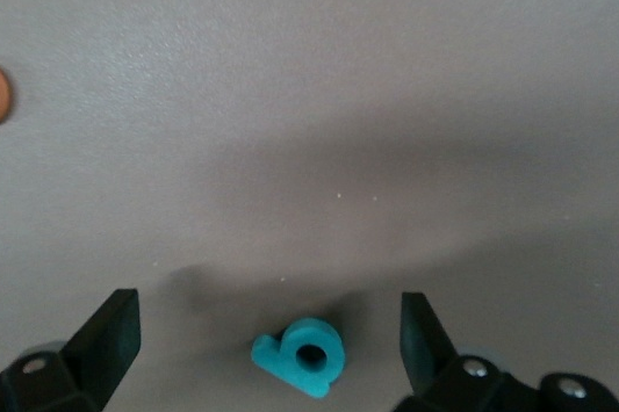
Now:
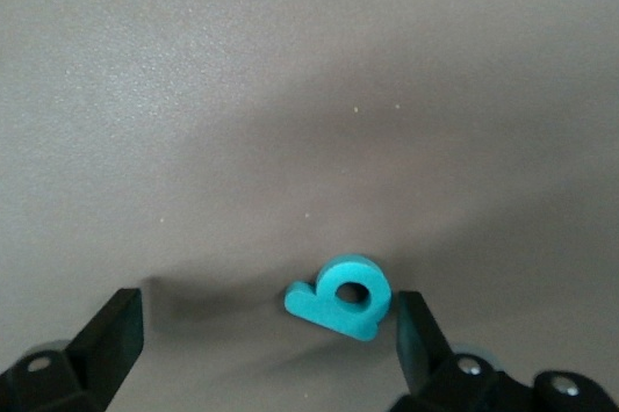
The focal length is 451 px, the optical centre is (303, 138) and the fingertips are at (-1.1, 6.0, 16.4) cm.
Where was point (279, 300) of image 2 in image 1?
[247, 349]
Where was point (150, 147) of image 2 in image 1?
[160, 171]
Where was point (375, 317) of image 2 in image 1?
[328, 378]
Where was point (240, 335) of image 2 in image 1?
[208, 376]
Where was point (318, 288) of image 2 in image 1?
[282, 346]
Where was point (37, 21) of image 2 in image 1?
[73, 57]
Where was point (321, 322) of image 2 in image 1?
[280, 376]
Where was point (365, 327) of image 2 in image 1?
[318, 386]
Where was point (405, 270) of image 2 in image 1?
[363, 335]
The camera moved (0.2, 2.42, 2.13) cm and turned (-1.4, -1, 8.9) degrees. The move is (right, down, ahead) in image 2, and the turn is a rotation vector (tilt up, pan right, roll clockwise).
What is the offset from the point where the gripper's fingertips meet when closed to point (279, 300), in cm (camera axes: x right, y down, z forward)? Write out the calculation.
Same point in image 1: (247, 349)
Lens distortion: small
Without the rotation = (247, 349) rotated by (1.4, 1, -8.9) degrees = (288, 341)
Shift in y = 341 - 300 = 41 px
Pixels from centre = 341 - 138 = 203 px
Depth = (focal length * move down - pixels from centre * move ahead) / shift = (451 * 2.42 - 203 * 2.13) / 41 = (1091.42 - 432.39) / 41 = 659.03 / 41 = 16.1 cm
Right of the camera = (x - centre x) * depth / focal length = (279 - 303) * 16.1 / 451 = -0.9 cm
Down from the camera = (y - centre y) * depth / focal length = (300 - 138) * 16.1 / 451 = 5.8 cm
Offset = (right, down, depth) - fingertips = (-0.9, 5.8, 16.1) - (-1.1, 6.0, 16.4) = (0.2, -0.2, -0.3) cm
Between the fingers? yes
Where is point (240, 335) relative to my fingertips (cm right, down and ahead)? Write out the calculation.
Same point in image 1: (208, 376)
Lens distortion: small
Without the rotation = (208, 376) rotated by (1.4, 1, -8.9) degrees = (254, 372)
Shift in y = 372 - 335 = 37 px
Pixels from centre = 372 - 138 = 234 px
Depth = (focal length * move down - pixels from centre * move ahead) / shift = (451 * 2.42 - 234 * 2.13) / 37 = (1091.42 - 498.42) / 37 = 593 / 37 = 16.0 cm
Right of the camera = (x - centre x) * depth / focal length = (240 - 303) * 16.0 / 451 = -2.2 cm
Down from the camera = (y - centre y) * depth / focal length = (335 - 138) * 16.0 / 451 = 7.0 cm
Offset = (right, down, depth) - fingertips = (-2.2, 7.0, 16.0) - (-1.1, 6.0, 16.4) = (-1.1, 1.0, -0.4) cm
Between the fingers? maybe
